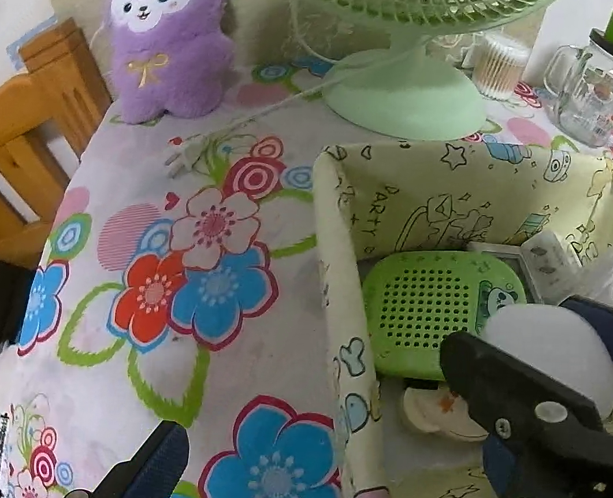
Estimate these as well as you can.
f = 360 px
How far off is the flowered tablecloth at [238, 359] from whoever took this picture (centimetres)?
20.1 cm
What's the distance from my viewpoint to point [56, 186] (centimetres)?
47.3 cm
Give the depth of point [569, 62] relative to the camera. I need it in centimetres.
28.9 cm
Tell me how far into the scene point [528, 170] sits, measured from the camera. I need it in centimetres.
15.9 cm
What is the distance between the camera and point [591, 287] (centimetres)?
13.1 cm
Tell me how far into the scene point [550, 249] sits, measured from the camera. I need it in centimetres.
18.2 cm
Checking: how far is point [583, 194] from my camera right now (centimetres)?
17.0 cm
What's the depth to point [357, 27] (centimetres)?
36.9 cm
